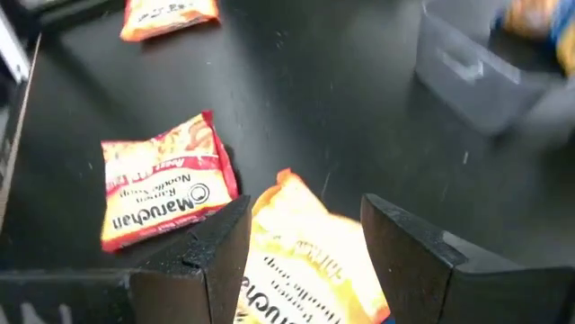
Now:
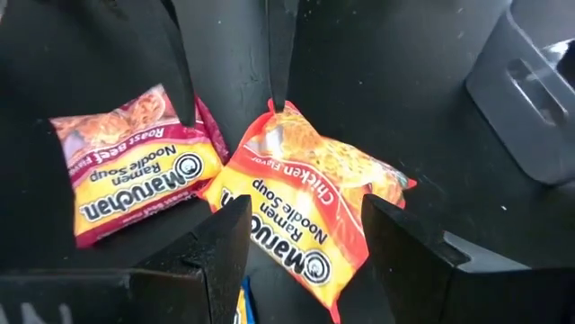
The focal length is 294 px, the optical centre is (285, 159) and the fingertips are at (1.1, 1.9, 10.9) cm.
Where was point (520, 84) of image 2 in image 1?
[449, 55]
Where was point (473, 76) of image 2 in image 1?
[418, 61]
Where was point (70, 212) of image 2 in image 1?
[101, 221]
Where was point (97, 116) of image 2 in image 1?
[135, 143]
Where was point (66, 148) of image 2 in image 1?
[107, 167]
